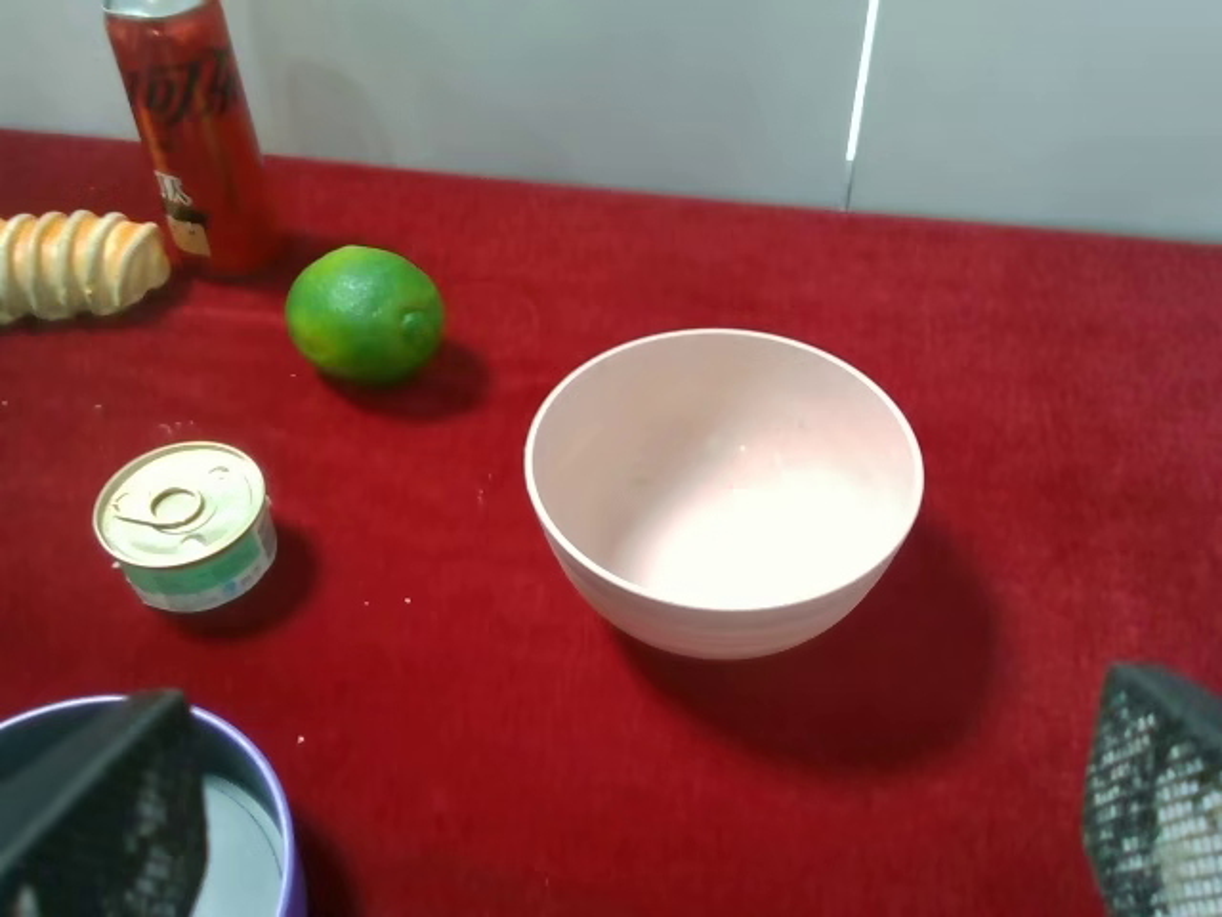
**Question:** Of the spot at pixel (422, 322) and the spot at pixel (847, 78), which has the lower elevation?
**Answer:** spot at pixel (422, 322)

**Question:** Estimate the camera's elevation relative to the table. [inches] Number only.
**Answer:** 14.8

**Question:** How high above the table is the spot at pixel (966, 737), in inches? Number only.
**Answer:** 0.0

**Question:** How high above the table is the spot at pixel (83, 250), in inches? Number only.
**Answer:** 1.4

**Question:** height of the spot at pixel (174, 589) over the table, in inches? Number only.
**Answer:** 0.7

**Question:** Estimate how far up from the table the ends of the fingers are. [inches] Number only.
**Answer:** 10.6

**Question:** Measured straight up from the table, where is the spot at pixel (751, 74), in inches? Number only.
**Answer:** 2.8

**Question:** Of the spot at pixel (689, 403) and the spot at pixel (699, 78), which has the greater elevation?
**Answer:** spot at pixel (699, 78)

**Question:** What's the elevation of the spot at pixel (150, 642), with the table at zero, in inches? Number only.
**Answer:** 0.0

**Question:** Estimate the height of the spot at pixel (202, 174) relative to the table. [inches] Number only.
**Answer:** 2.5

